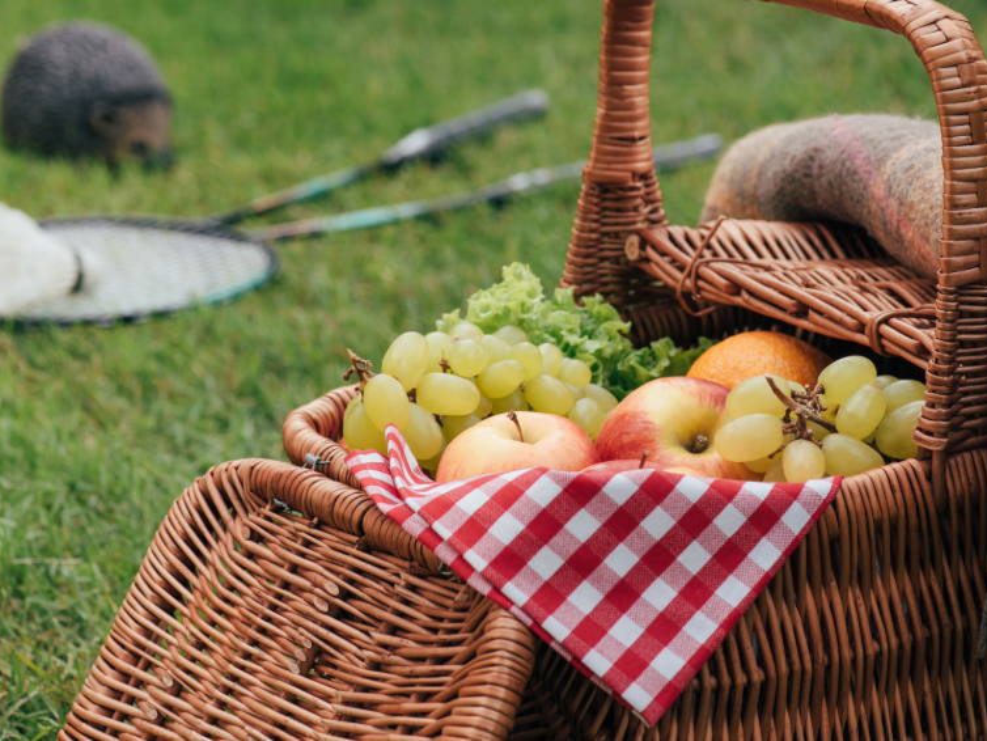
What depth does the camera see the curly lettuce at, in millimetres? A rough figure will do.
916
Tell me how far into the scene the orange fruit at <759, 359> sits, measured from the camera. (Unit: millimetres) A rough figure will do.
858
For my depth test, please say which of the bunch of green grapes at <469, 389> and the red and white gingham cloth is the farther object.
bunch of green grapes
Compute the depth of the red apple at <517, 447> in camera coordinates. (Unit: millimetres) A rough figure will do.
766
depth from camera for the spot at pixel <710, 553>
(Unit: millimetres) A rough figure will do.
698
what depth is the spot at pixel <464, 615> at
(Unit: millimetres) A rough figure will do.
708
What's the range from the camera to the spot at pixel <825, 426>, in millimetres? A rough figure will do.
775
Now find how far the red apple at <517, 447> is from the bunch of green grapes at <469, 389>. (Unit: millimetres) A rough figure will do.
59
